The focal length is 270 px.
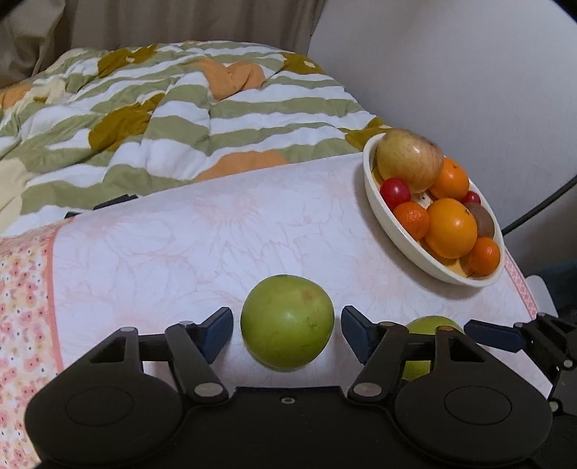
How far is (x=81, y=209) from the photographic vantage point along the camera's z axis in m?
0.339

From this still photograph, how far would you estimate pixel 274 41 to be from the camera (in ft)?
3.467

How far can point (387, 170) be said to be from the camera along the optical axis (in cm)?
24.3

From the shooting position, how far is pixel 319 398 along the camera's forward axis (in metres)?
0.060

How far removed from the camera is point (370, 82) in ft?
2.775

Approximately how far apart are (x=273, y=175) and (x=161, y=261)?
13.6 centimetres

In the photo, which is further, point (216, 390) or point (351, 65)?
point (351, 65)

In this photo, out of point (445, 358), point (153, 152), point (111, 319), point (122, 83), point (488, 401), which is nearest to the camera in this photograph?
point (488, 401)

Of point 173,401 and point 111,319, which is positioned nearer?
point 173,401

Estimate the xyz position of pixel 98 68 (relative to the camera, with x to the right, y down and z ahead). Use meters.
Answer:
(-0.613, -0.593, 0.548)

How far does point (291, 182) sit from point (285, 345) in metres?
0.158

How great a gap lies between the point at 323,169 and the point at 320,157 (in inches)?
9.55

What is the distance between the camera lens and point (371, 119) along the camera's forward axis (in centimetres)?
66.3

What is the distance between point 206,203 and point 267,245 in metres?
0.060

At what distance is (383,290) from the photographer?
205 mm

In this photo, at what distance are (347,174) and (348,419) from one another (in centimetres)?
24.9

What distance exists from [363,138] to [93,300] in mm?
555

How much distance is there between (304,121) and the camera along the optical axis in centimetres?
61.5

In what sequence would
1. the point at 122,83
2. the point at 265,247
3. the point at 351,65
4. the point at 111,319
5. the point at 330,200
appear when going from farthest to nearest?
the point at 351,65
the point at 122,83
the point at 330,200
the point at 265,247
the point at 111,319

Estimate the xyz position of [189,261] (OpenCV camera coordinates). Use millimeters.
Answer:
(-67, 7, 175)

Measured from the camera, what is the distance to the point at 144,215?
0.183 metres

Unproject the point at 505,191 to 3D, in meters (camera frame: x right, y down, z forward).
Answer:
(0.621, -0.174, 0.572)

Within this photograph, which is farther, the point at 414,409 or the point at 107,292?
the point at 107,292
